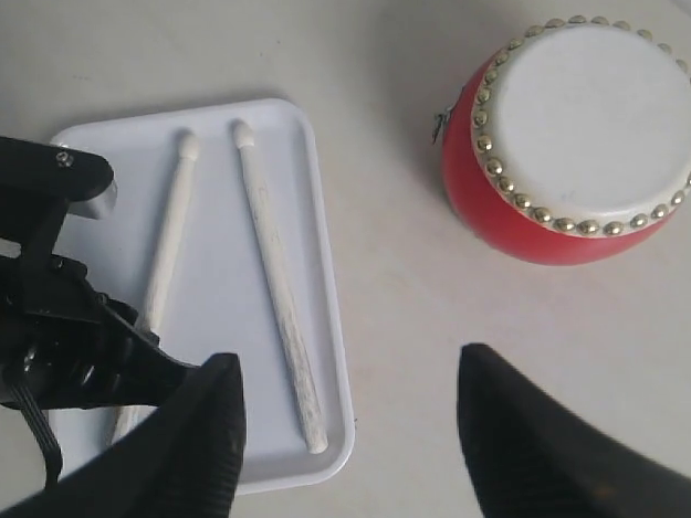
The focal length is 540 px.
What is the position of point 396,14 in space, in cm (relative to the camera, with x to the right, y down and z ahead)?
(3.9, -18.5, 40.9)

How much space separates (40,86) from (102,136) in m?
0.066

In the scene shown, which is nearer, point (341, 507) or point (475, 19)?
point (341, 507)

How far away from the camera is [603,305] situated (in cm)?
37.3

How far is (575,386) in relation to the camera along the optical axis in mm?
365

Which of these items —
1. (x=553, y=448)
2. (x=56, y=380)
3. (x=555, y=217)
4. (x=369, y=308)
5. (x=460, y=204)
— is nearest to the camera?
(x=553, y=448)

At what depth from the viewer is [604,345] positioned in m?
0.369

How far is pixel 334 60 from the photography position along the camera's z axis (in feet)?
1.323

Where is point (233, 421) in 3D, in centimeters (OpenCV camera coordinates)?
(-2.2, 3.2, 11.0)

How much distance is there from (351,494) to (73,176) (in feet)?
0.833

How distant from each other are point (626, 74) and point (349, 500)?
296mm

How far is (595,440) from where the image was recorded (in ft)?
0.264

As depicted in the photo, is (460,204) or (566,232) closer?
(566,232)

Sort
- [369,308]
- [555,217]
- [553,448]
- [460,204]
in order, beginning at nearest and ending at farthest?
1. [553,448]
2. [555,217]
3. [460,204]
4. [369,308]

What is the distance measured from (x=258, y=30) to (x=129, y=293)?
0.707 ft

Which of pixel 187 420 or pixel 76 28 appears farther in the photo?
pixel 76 28

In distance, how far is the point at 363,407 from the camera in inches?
14.34

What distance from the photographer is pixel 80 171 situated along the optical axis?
0.743 feet

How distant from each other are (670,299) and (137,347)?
0.337 m

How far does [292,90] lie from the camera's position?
400 millimetres

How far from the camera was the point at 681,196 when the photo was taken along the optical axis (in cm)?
27.8

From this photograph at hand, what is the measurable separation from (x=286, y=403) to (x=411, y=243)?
0.137 metres

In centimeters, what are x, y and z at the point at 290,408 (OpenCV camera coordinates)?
(-3.6, 9.8, 36.3)
